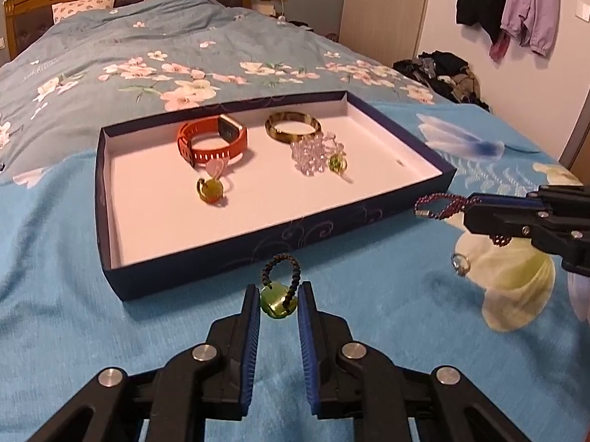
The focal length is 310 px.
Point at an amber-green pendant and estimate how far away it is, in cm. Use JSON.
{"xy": [271, 299], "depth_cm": 12.6}
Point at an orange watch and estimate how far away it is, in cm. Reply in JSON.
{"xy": [235, 133], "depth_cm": 28.8}
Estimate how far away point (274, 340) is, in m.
0.164
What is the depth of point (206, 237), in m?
0.216
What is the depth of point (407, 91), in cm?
77.3
